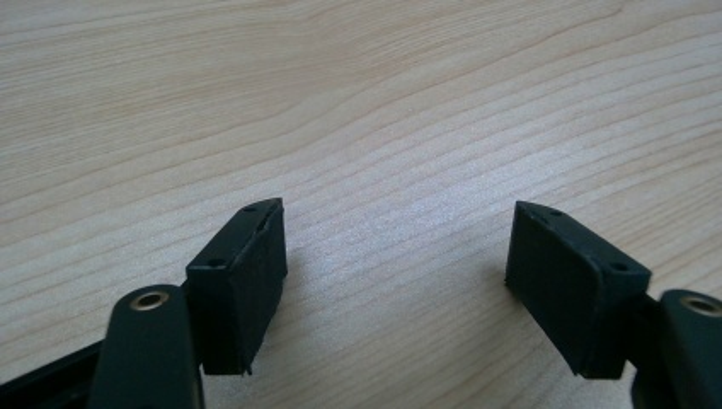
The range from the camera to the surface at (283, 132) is thirteen centimetres.
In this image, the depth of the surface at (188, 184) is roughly twelve centimetres.
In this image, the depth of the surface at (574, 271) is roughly seven centimetres.
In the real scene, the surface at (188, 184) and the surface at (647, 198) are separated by fifteen centimetres, point to point.
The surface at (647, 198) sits twelve centimetres from the camera.
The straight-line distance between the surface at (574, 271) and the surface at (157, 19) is nineteen centimetres.
